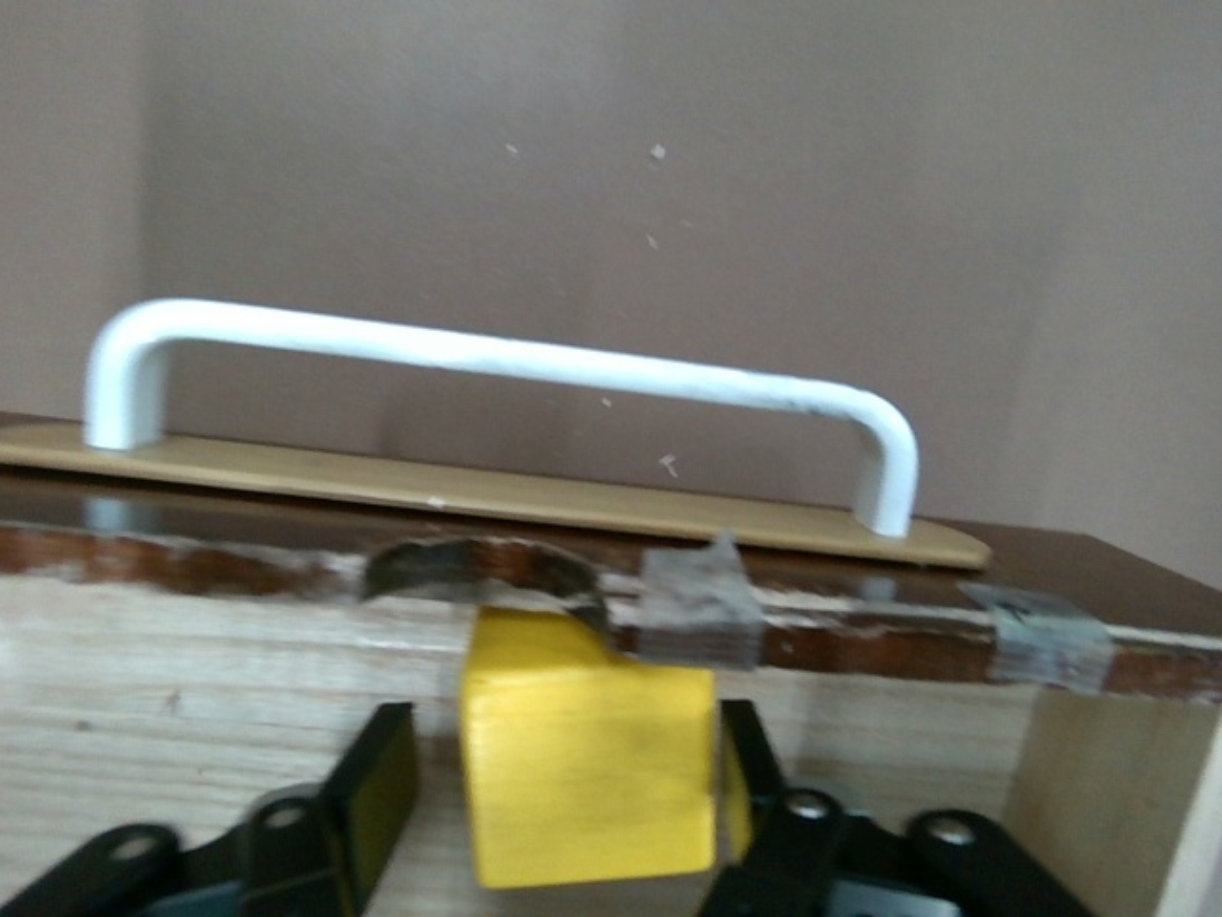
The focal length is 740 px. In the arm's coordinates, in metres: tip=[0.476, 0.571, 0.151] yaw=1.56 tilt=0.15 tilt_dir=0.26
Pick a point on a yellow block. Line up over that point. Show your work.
Yellow block: pixel (587, 744)
Going straight down, the gripper lands at: (567, 730)
Error right in the picture ~ 0.004 m
Error up in the picture ~ 0.015 m
Picture right, in the arm's axes = (cos(yaw), sin(yaw)) = (cos(1.56), sin(1.56)) = (0.011, 1.000)
Picture up, in the arm's axes = (-sin(yaw), cos(yaw)) = (-1.000, 0.011)
Move = error right * picture right + error up * picture up = 0.004 * (0.011, 1.000) + 0.015 * (-1.000, 0.011) = (-0.015, 0.004) m
Goal = tip + move = (0.476, 0.571) + (-0.015, 0.004) = (0.461, 0.575) m
Length of the move = sqrt((-0.015)**2 + 0.004**2) = 0.016 m
Lined up before the move (within 0.02 m)? 0.016 < 0.02, so yes
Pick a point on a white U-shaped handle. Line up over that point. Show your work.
White U-shaped handle: pixel (128, 362)
Going straight down, the gripper lands at: (567, 730)
Error right in the picture ~ -0.079 m
Error up in the picture ~ 0.083 m
Picture right, in the arm's axes = (cos(yaw), sin(yaw)) = (cos(1.56), sin(1.56)) = (0.011, 1.000)
Picture up, in the arm's axes = (-sin(yaw), cos(yaw)) = (-1.000, 0.011)
Move = error right * picture right + error up * picture up = -0.079 * (0.011, 1.000) + 0.083 * (-1.000, 0.011) = (-0.084, -0.078) m
Goal = tip + move = (0.476, 0.571) + (-0.084, -0.078) = (0.392, 0.493) m
Length of the move = sqrt((-0.084)**2 + (-0.078)**2) = 0.115 m
Lined up before the move (within 0.02 m)? 0.115 >= 0.02, so no
